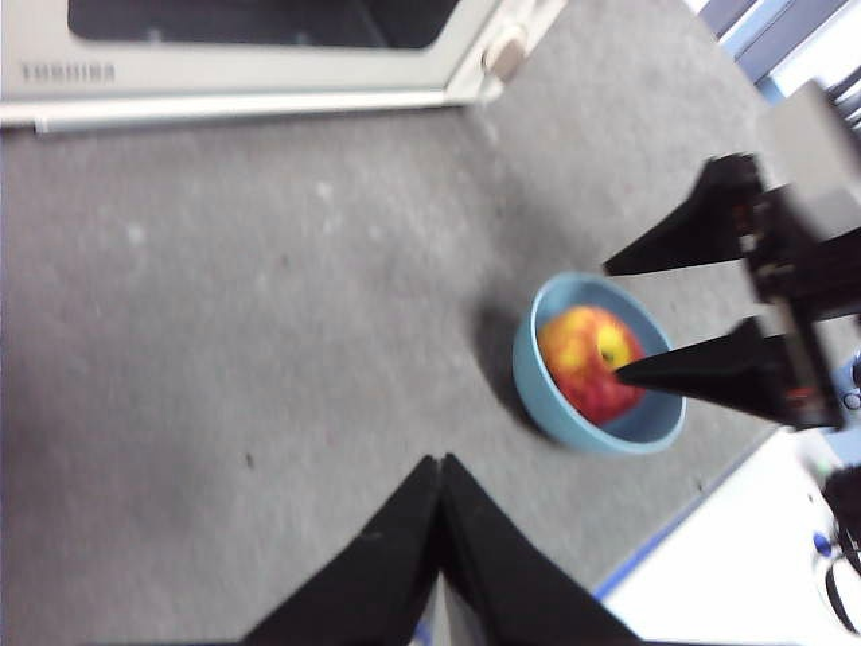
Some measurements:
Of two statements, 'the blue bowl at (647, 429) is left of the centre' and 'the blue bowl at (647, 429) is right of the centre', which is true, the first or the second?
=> the second
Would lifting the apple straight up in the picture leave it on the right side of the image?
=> yes
